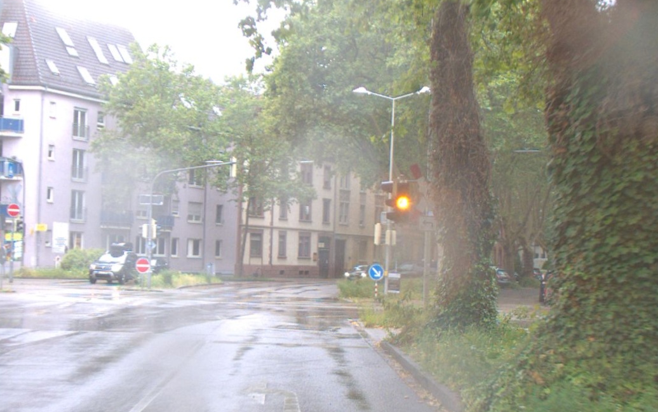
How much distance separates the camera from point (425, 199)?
72.4ft

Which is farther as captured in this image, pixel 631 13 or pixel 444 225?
pixel 444 225

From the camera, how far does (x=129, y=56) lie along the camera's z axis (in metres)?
69.2

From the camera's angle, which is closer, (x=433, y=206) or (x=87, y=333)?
(x=433, y=206)

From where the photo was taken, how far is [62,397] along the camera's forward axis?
11.2 meters

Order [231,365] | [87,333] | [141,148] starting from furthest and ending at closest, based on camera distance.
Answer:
1. [141,148]
2. [87,333]
3. [231,365]

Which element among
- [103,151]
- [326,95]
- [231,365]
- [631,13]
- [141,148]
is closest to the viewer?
[631,13]

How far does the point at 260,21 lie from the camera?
17.2 metres

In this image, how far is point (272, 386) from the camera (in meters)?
12.5

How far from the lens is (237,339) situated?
18960 mm

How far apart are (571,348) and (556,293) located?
19.2 inches

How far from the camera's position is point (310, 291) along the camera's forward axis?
42456 mm

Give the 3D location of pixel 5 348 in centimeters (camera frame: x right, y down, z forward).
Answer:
(-1573, 657, 4855)

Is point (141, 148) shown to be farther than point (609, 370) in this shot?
Yes

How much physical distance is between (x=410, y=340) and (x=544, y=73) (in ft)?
27.7

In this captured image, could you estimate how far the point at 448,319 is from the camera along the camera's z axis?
17682mm

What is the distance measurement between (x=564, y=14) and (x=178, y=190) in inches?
2327

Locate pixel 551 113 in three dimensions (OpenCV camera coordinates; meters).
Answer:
(2.09, -0.83, 9.96)

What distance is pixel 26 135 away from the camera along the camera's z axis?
222ft

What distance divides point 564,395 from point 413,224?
1433 centimetres

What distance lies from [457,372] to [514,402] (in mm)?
3473

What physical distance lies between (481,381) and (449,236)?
7718 mm

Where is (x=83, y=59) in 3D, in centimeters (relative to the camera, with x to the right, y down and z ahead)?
(-1794, -1023, 7433)
